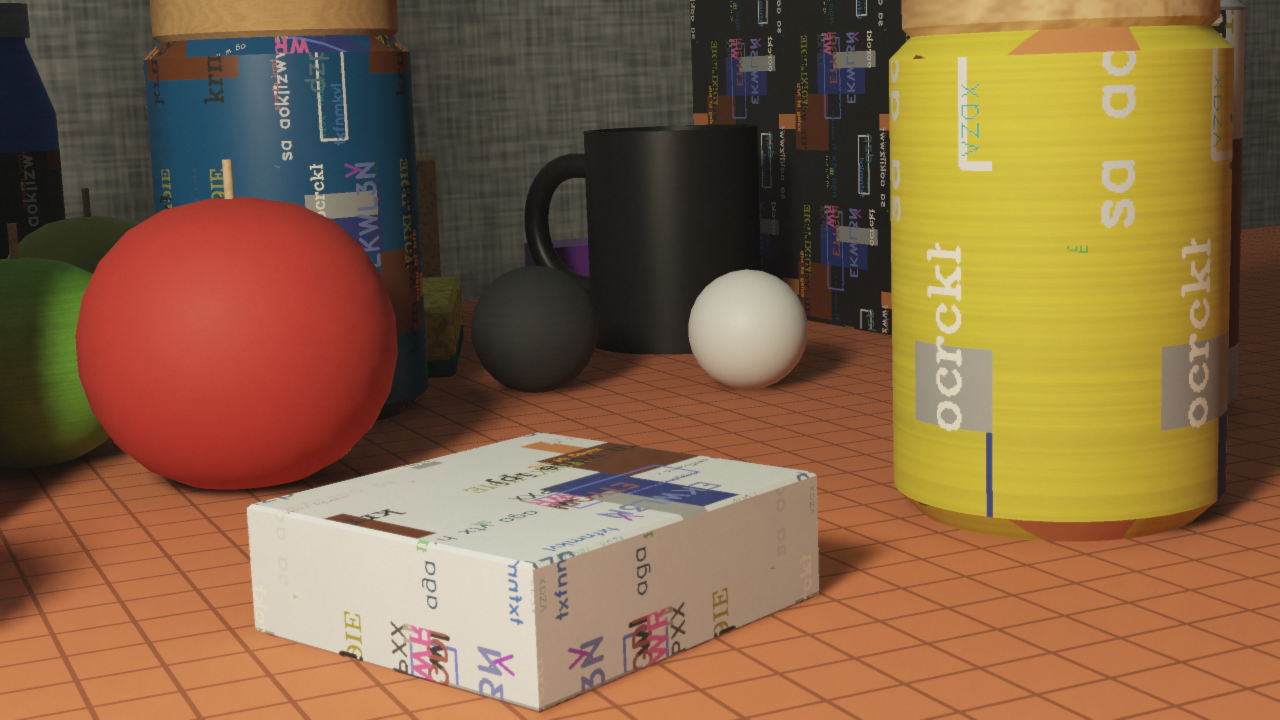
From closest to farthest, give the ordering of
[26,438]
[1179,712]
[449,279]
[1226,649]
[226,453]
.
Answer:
1. [1179,712]
2. [1226,649]
3. [226,453]
4. [26,438]
5. [449,279]

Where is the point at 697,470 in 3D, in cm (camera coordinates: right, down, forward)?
(1.2, 2.2, 35.3)

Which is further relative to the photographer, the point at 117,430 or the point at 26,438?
the point at 26,438

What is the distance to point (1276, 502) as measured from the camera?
16.33 inches

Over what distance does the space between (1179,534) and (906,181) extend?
9.9cm

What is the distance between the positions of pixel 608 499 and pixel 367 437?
0.695ft

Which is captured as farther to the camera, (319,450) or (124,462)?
(124,462)

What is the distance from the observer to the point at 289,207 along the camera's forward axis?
17.96 inches

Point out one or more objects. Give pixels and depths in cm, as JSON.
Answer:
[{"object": "mug", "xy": [655, 225], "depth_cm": 65.9}, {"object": "ball", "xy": [534, 329], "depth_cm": 57.1}]

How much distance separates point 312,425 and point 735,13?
1.263 ft

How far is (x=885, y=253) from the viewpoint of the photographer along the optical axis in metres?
0.691

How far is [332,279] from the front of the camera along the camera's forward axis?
17.43 inches

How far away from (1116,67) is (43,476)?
308mm

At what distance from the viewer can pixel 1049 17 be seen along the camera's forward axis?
1.205ft

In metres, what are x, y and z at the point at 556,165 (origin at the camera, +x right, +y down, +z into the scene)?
(-0.034, -0.079, 0.711)

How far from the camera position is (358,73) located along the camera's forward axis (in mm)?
531

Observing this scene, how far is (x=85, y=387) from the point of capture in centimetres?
45.1

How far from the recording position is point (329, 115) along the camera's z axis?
0.526 meters
